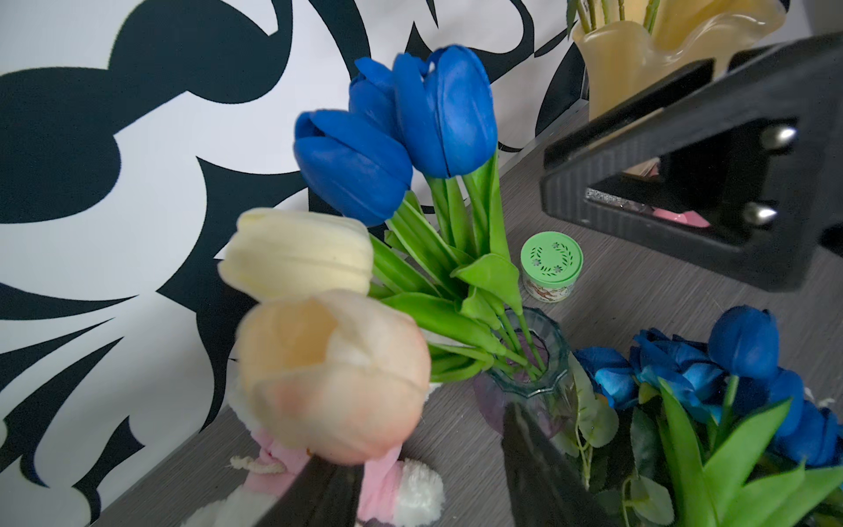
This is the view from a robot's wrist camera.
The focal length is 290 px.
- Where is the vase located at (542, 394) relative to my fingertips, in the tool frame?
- right: 8 centimeters, then down: 8 centimeters, then forward: 7 centimeters
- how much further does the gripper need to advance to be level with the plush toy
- 8 centimeters
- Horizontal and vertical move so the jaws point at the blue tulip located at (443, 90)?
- right: 0 centimeters, then up: 9 centimeters
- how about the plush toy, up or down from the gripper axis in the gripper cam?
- down
